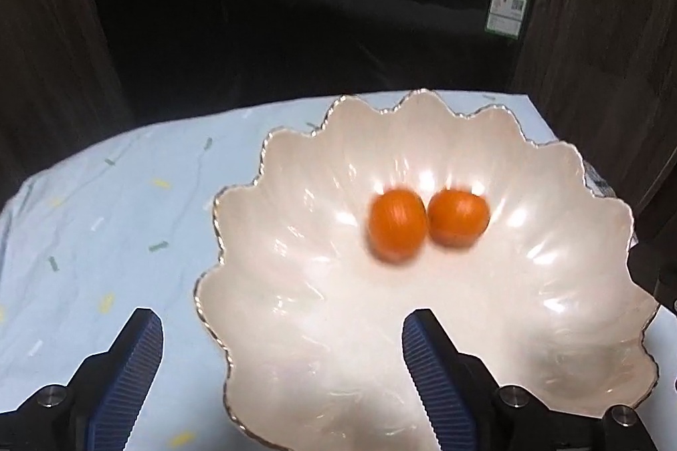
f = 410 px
Could you tell me the width of the orange at (x=396, y=216)? I need it in mm. Leave out the unit.
=> 39
Compute the depth of the white scalloped bowl in camera coordinates. I need it in mm. Leave out the unit.
=> 251
Give me the depth of the orange at (x=396, y=216). I need it in mm. Leave out the unit.
=> 252
So how far is the white scalloped bowl at (x=304, y=310) from the orange at (x=396, y=216)? I need it in mm. Leave out the unit.
=> 82
